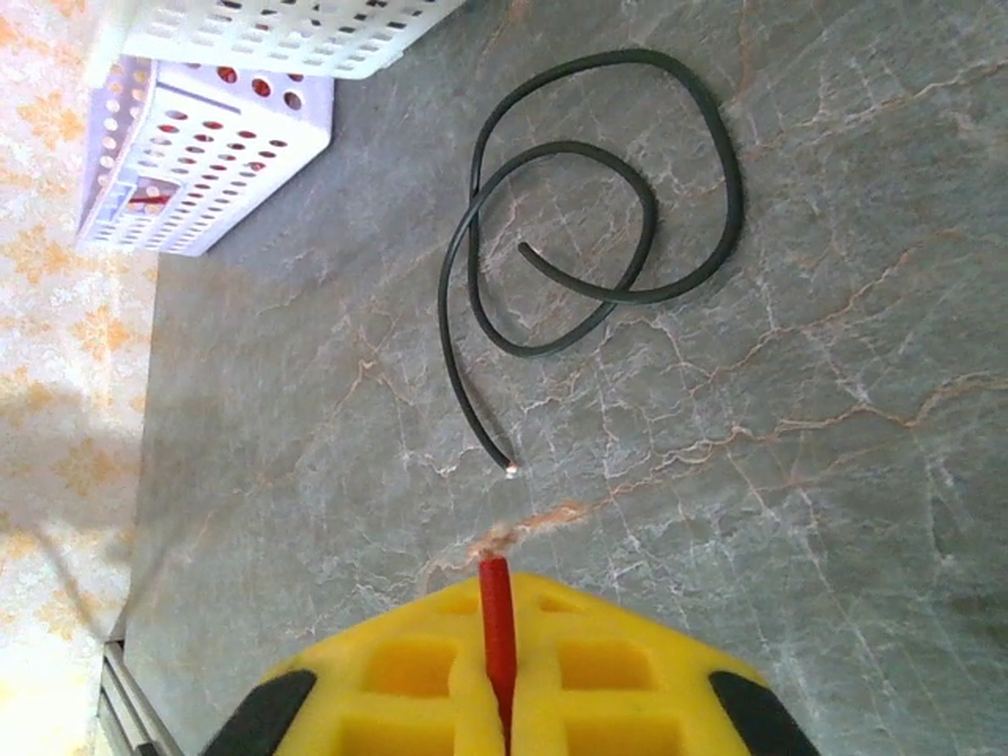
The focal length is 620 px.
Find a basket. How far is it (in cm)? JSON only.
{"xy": [312, 38], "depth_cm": 22.3}
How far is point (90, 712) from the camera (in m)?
0.63
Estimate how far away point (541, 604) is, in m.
0.08
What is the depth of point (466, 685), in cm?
6.2
